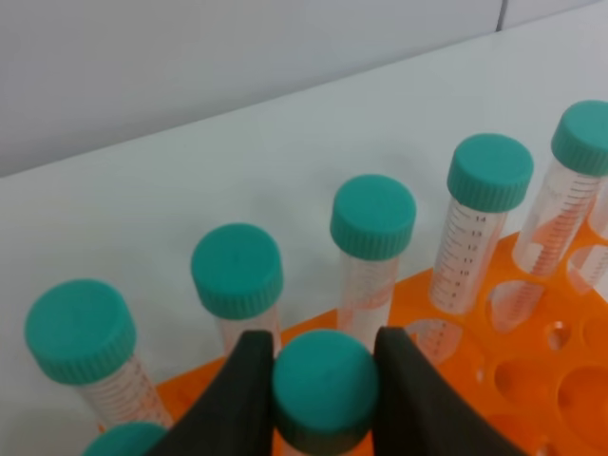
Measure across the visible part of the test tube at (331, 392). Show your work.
Real size ≈ 1.9 cm
Edges: (273, 392), (378, 392)
Apparent size = 378 - 273 = 105 px
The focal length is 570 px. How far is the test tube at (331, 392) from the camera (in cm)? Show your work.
Distance = focal length * real size / apparent size = 570 * 1.9 / 105 = 10.3 cm
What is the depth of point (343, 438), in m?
0.103
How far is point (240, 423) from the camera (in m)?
0.086
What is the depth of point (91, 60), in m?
0.343
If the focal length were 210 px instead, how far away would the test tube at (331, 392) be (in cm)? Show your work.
Distance = focal length * real size / apparent size = 210 * 1.9 / 105 = 3.8 cm
